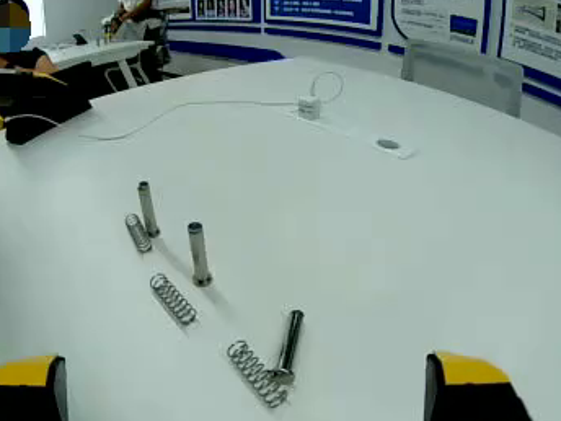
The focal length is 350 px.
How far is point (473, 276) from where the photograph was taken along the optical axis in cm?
29.5

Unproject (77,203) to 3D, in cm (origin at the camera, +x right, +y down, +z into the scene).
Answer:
(-25.1, -0.7, 37.4)

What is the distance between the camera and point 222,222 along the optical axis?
35.6cm

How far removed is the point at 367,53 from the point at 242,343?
8.038 ft

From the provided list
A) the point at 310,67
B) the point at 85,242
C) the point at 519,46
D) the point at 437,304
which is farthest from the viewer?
the point at 519,46

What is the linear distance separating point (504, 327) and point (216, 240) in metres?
0.284

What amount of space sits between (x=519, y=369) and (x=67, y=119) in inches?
34.34

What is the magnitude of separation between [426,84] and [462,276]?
2.970ft

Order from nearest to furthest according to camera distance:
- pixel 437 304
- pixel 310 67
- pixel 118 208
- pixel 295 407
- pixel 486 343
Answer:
1. pixel 295 407
2. pixel 486 343
3. pixel 437 304
4. pixel 118 208
5. pixel 310 67

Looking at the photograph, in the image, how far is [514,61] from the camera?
152.9 cm

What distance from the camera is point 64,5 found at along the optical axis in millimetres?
3161

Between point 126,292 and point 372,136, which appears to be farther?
point 372,136

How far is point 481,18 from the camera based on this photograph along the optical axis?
1.551 metres

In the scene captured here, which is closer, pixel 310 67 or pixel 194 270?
pixel 194 270

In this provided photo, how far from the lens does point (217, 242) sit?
12.91 inches

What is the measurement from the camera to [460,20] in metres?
1.654

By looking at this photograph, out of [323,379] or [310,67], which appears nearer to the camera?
[323,379]

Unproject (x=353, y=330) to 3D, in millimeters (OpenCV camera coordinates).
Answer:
(56, 91, 247)

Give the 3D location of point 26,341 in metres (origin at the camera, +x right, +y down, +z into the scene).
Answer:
(-0.198, 0.108, 0.204)

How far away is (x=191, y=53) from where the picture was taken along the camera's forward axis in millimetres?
3736

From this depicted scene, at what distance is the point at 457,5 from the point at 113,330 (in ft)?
7.452

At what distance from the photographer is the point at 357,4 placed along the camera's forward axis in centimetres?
209.0

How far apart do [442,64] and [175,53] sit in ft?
12.842
